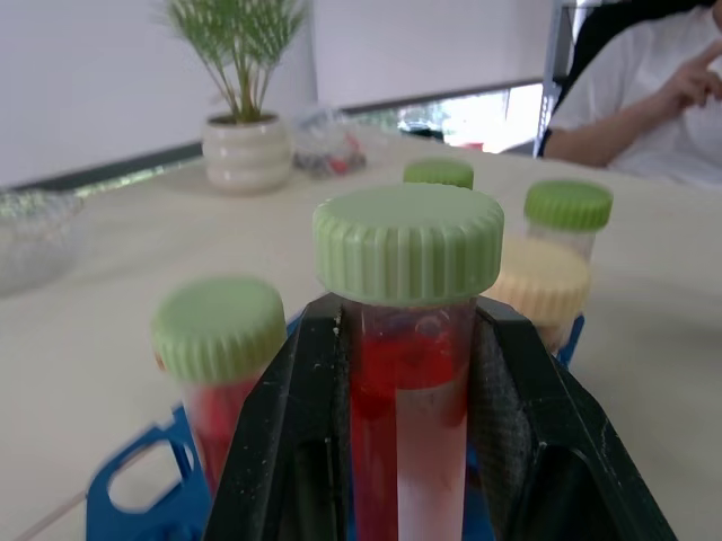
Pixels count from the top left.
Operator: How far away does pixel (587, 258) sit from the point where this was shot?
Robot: 201 millimetres
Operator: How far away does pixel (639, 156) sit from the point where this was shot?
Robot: 846 millimetres
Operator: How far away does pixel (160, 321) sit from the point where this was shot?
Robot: 107 millimetres
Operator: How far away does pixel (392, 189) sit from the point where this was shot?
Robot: 88 millimetres
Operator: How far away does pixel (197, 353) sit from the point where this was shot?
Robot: 103 millimetres
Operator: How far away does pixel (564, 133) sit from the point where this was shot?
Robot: 945 millimetres
